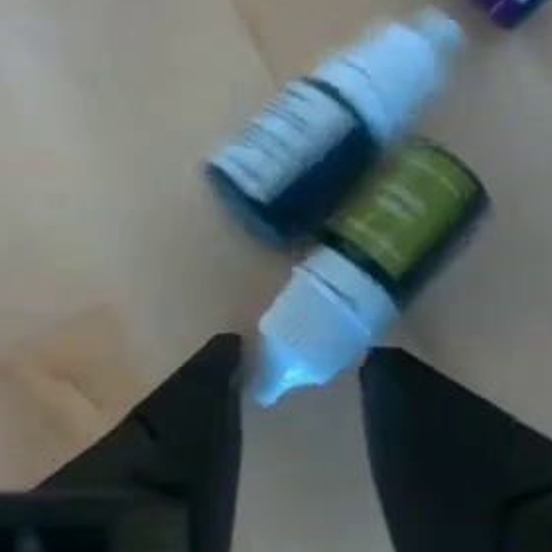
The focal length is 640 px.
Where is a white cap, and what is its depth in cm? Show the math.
Location: (326, 320)
Edge pixels: (272, 305), (348, 368)
Apparent span = √((348 − 272)² + (368 − 305)²) = 99 px
True span ≈ 1.5 cm
Depth = focal length × true span / apparent span = 640 × 1.5 / 99 = 9.7 cm
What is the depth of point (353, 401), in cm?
10.9
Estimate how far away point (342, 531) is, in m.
0.107
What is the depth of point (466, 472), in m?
0.068
